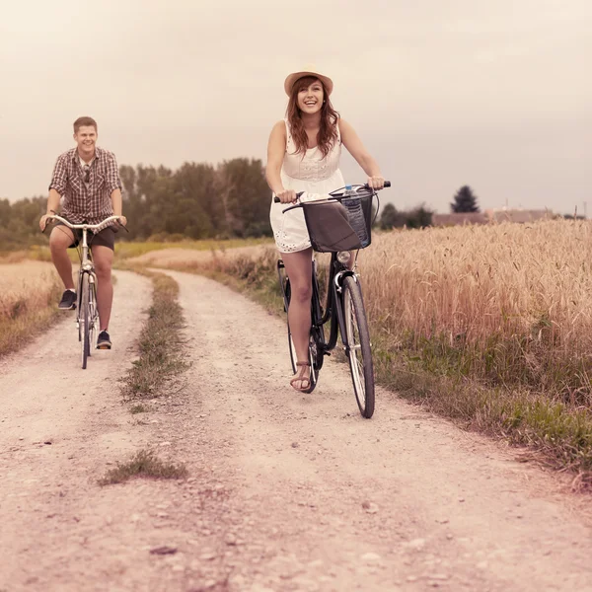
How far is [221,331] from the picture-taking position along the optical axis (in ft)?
31.9

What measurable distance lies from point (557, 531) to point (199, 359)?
5013 mm

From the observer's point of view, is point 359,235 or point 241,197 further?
point 241,197

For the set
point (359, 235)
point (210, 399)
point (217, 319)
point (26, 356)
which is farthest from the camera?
point (217, 319)

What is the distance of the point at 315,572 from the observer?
2570 mm

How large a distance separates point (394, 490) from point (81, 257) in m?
5.09

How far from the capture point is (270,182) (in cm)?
495

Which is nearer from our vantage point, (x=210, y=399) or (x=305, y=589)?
(x=305, y=589)

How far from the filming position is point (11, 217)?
226 ft

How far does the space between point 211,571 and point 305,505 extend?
30.0 inches

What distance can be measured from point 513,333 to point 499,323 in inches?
8.5

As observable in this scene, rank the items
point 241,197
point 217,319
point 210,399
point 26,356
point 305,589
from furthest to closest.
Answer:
point 241,197 > point 217,319 > point 26,356 > point 210,399 > point 305,589

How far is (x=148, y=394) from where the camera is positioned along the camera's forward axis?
5.78 m

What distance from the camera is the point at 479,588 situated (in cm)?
245

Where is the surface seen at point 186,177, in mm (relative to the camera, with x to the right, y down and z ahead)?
(-11548, -12593, 75312)

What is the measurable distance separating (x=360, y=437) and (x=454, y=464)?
2.36ft

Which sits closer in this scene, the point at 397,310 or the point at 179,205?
the point at 397,310

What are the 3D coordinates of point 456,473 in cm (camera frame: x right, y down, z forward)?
(84, 92, 371)

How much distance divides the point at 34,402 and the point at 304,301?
2.37 meters

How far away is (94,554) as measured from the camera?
271 cm

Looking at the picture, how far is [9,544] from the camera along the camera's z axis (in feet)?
9.42

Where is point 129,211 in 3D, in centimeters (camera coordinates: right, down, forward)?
(-1809, -918, 7738)

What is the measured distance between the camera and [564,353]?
5.71m
